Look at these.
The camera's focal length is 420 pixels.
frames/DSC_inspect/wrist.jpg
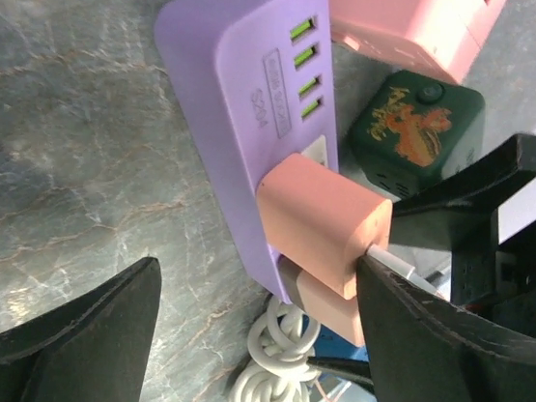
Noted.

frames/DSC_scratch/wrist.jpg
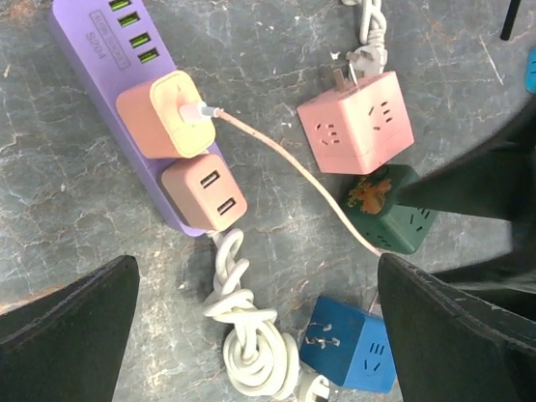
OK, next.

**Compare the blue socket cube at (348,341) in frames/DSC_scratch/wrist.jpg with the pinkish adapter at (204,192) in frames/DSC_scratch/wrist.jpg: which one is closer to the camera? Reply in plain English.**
The closer one is the pinkish adapter.

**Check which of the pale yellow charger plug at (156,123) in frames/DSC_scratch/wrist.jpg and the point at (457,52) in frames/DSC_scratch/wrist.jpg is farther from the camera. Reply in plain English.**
That's the point at (457,52) in frames/DSC_scratch/wrist.jpg.

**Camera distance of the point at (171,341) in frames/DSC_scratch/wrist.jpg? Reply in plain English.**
The point at (171,341) in frames/DSC_scratch/wrist.jpg sits about 11.9 in away.

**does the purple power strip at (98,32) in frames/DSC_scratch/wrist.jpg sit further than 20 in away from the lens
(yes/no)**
no

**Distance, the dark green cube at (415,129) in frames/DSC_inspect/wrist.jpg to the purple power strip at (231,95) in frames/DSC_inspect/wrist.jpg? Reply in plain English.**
They're about 5.4 in apart.

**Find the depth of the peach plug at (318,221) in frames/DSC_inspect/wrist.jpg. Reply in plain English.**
Depth: 5.5 in.

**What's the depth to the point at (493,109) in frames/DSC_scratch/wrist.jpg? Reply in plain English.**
Close to 19.2 in.

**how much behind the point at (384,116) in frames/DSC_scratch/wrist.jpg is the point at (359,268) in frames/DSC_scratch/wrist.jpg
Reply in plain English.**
3.3 in behind.

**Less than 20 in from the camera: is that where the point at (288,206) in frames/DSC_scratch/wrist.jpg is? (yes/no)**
yes

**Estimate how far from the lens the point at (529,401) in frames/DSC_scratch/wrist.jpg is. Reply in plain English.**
It's about 2.6 in away.

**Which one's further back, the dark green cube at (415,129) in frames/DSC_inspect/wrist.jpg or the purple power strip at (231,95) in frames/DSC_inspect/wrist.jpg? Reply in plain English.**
My answer is the dark green cube.

